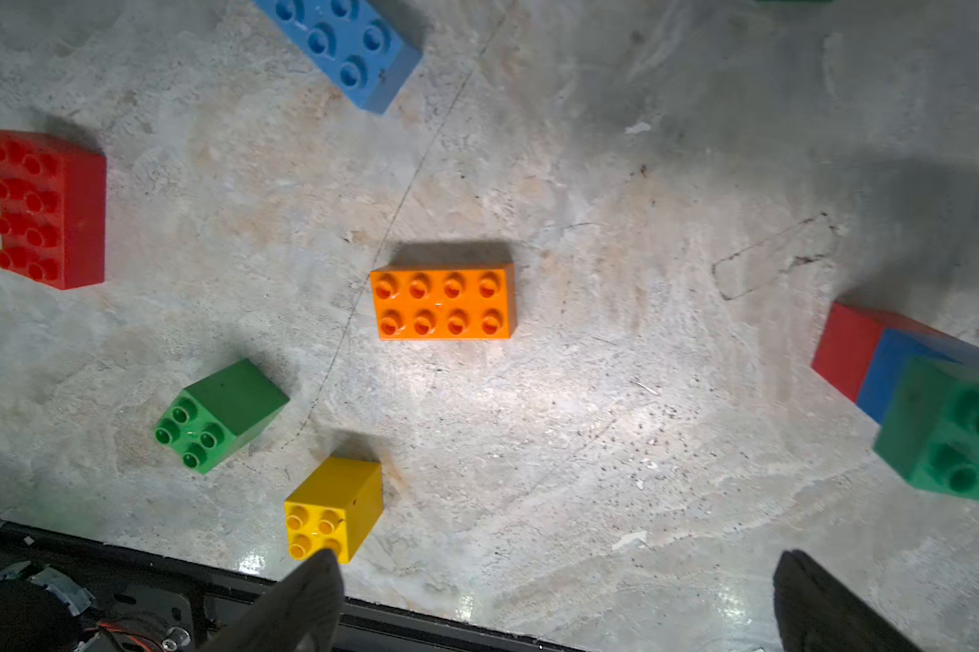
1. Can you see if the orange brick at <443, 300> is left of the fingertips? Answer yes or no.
yes
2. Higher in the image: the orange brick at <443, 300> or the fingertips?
The orange brick at <443, 300> is higher in the image.
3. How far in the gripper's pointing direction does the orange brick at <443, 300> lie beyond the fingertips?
It's 4.8 in.
